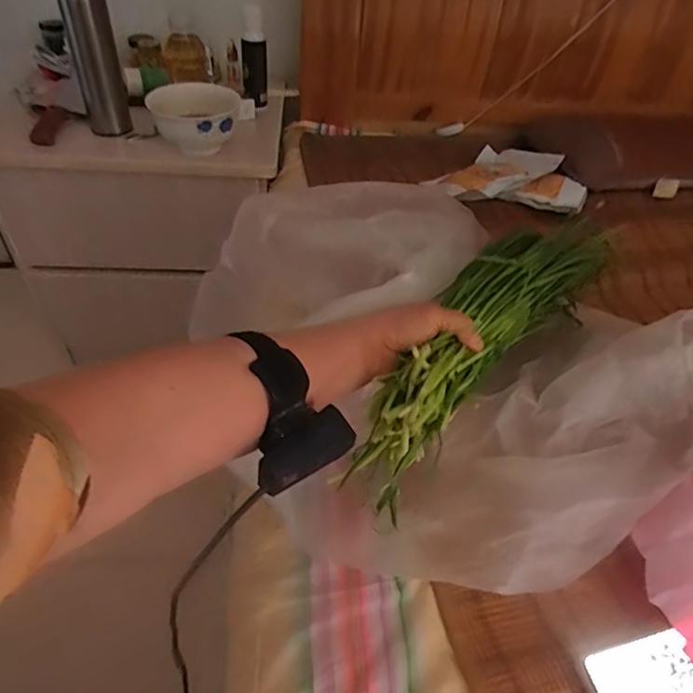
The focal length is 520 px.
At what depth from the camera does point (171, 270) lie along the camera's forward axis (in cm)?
92.3

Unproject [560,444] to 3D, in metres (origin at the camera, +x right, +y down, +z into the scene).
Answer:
(0.193, 0.089, 0.473)

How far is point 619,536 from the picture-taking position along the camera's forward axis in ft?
1.417

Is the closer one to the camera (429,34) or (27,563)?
(27,563)

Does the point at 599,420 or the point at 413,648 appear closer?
the point at 413,648

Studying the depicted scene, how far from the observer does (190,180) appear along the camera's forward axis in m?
0.748

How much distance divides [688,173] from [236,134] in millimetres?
752

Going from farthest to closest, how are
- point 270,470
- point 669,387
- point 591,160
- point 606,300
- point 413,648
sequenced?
point 591,160 → point 606,300 → point 669,387 → point 413,648 → point 270,470

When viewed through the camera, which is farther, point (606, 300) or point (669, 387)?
point (606, 300)

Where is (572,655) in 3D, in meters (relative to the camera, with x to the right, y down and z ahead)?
(0.174, 0.238, 0.403)

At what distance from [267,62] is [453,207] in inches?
16.12

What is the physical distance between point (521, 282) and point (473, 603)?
0.926ft

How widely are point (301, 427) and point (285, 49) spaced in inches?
27.67

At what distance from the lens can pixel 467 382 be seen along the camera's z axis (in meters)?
0.435

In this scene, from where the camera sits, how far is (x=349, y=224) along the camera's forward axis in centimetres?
57.3

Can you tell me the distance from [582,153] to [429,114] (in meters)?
0.280

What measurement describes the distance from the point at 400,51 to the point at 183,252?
1.659 ft

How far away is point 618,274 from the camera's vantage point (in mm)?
739

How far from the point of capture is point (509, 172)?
0.836 m

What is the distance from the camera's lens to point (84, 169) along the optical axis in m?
0.697

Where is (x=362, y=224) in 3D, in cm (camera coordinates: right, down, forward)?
(1.8, -13.4, 57.2)

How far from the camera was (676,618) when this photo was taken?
411 millimetres

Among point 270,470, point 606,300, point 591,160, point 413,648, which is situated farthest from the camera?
point 591,160
